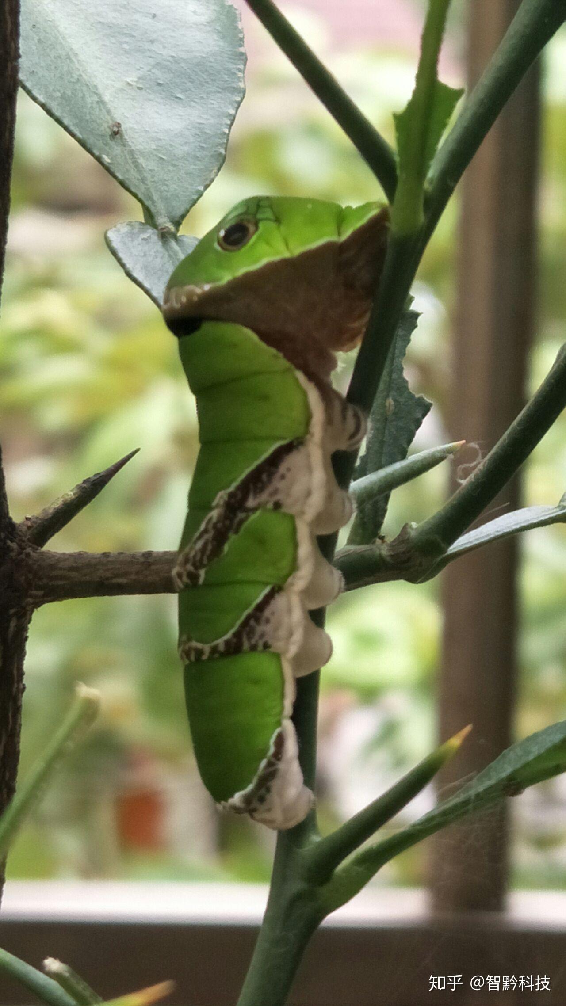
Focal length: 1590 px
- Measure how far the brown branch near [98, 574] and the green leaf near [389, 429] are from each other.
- 3 cm
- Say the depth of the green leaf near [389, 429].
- 12 cm
